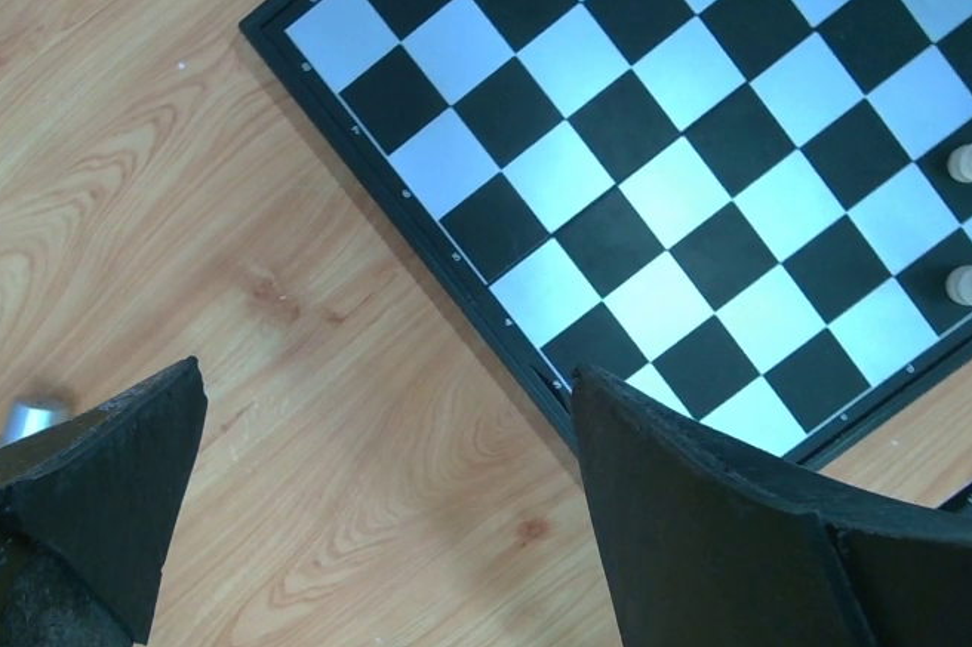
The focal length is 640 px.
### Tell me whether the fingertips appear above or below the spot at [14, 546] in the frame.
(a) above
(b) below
a

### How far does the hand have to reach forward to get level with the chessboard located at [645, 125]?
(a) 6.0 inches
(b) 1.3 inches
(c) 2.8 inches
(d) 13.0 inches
a

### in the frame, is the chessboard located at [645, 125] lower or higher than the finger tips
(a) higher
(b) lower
a

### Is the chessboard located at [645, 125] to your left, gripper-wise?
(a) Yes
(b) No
b

